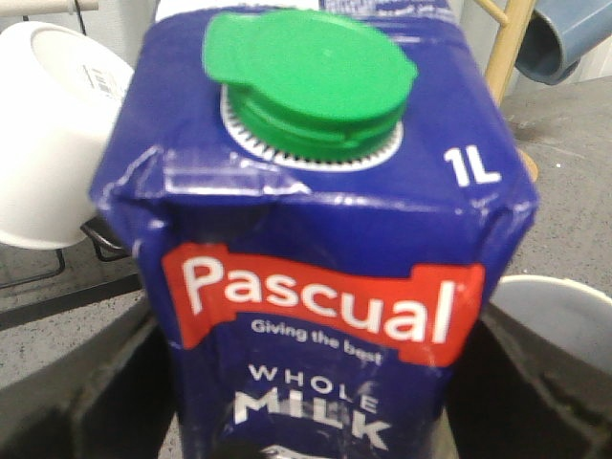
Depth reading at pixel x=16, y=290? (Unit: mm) about 306 millimetres
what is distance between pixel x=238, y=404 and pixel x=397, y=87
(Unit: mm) about 65 millimetres
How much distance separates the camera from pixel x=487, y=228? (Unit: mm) about 62 millimetres
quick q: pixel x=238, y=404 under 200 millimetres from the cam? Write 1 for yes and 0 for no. 1
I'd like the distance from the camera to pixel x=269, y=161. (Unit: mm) about 64 millimetres
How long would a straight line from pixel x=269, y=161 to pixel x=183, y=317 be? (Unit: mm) about 31 millimetres
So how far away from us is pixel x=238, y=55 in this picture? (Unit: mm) about 65 millimetres
